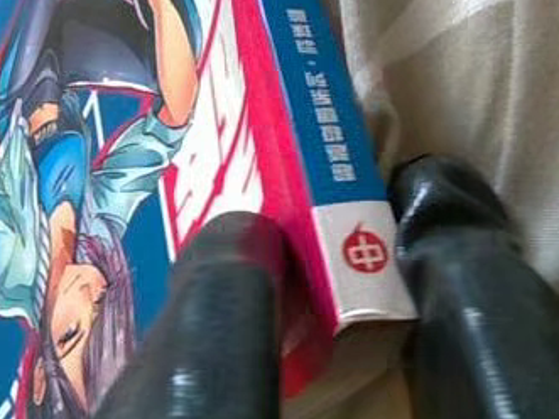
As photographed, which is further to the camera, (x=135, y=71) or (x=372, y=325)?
(x=135, y=71)

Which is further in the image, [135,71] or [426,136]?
[135,71]

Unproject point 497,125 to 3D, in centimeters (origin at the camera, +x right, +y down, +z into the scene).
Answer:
(2.9, -1.1, 8.8)

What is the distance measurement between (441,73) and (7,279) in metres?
0.14

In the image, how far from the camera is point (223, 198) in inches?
4.52

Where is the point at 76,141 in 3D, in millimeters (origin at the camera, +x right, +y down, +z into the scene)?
(-49, -17, 169)

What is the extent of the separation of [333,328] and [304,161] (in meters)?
0.02

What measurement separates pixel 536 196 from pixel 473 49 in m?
0.02

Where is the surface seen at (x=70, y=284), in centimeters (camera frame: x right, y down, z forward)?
(-4.7, 1.7, 15.6)

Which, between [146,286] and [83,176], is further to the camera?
[83,176]

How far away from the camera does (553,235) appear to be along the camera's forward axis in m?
0.08

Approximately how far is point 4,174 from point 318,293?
0.456ft

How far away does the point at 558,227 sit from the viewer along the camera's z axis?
81mm

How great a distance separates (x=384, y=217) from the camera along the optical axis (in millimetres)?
94

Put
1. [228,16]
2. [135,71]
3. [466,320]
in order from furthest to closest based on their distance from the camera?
[135,71] > [228,16] > [466,320]

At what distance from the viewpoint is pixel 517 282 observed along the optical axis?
0.08 m

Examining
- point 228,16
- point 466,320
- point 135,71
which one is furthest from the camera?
point 135,71

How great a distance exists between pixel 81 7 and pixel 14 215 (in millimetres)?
59

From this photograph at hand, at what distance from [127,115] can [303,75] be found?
0.214 feet

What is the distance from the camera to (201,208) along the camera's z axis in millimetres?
122

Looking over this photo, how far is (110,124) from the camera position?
0.518 feet

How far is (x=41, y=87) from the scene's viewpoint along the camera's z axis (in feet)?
0.64

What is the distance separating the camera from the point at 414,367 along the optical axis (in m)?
0.09
